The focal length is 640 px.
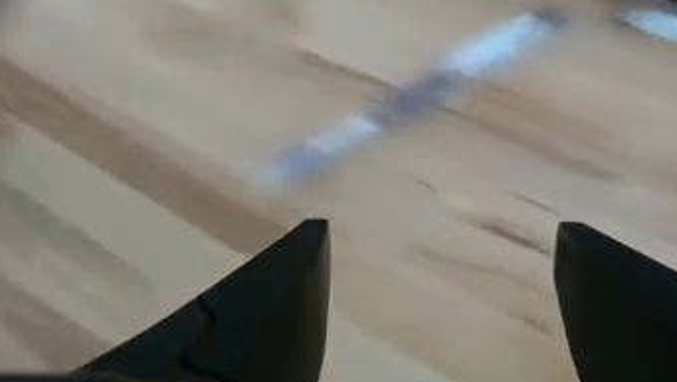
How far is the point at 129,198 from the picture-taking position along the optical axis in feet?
1.466

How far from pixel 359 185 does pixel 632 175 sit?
14.9 centimetres

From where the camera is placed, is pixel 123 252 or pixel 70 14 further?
pixel 70 14

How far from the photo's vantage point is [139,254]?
43.5cm

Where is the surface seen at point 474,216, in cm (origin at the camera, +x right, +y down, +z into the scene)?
(7.3, 1.3, 34.1)

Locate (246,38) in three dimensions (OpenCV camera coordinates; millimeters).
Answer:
(-61, -102, 427)

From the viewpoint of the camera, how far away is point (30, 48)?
0.518m

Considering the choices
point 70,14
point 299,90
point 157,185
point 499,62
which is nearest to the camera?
point 499,62

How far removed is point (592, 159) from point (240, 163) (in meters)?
0.213

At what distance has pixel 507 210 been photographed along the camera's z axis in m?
0.334

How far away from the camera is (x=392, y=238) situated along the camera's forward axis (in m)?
0.359

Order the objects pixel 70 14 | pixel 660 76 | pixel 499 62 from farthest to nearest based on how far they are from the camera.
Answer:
pixel 70 14 → pixel 499 62 → pixel 660 76

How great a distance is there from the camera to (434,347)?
340 mm

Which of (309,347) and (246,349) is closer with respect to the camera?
(246,349)

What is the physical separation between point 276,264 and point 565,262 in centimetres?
4.6

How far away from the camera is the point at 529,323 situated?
1.052 feet

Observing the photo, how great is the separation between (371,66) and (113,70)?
0.676 feet

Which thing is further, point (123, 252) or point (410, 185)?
point (123, 252)

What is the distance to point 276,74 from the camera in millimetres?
412

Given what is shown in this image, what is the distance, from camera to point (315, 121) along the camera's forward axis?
0.393 m

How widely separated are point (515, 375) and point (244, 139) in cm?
21.5

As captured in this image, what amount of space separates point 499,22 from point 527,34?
1.8 centimetres

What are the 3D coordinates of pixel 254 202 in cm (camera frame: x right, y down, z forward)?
(-5.1, 0.7, 40.3)
